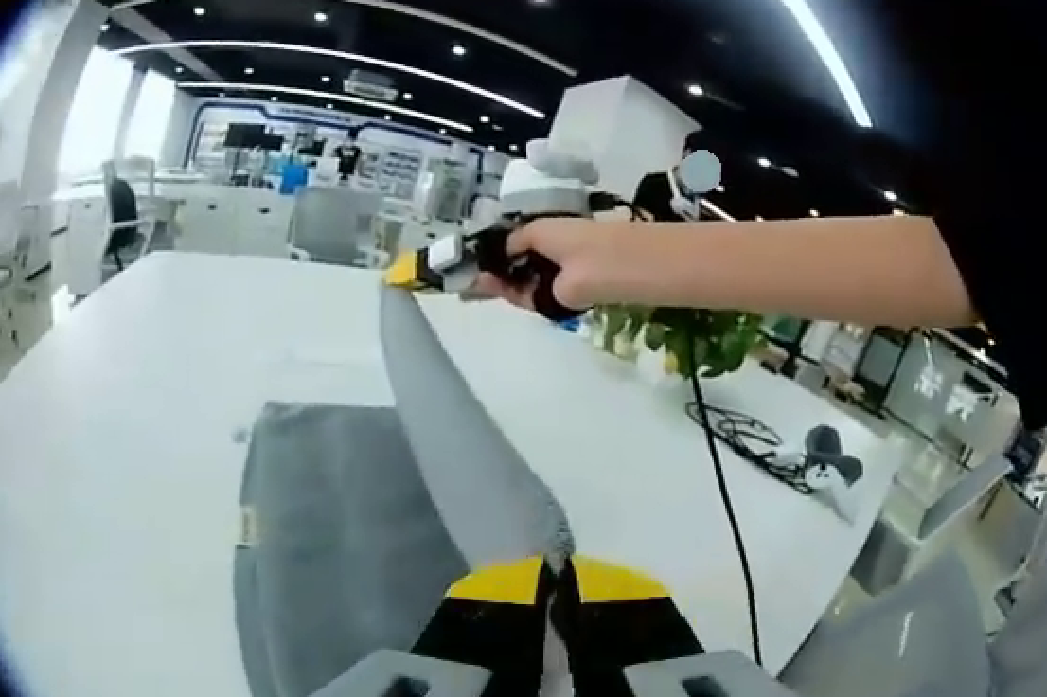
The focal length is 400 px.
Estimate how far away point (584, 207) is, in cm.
28.1
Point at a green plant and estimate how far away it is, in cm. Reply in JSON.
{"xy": [720, 336], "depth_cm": 76.0}
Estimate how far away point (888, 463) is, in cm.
102.8
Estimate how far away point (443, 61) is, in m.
3.633
